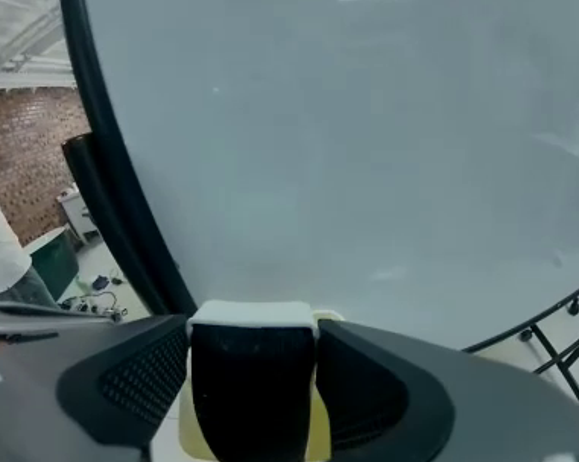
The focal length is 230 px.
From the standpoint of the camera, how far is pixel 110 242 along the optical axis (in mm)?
116

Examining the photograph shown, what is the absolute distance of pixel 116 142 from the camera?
0.095 metres

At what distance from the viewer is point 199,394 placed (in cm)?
8.5

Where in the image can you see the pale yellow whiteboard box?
(318, 433)

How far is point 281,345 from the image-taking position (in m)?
0.087

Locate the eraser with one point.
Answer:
[251, 394]

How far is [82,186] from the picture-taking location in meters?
0.096
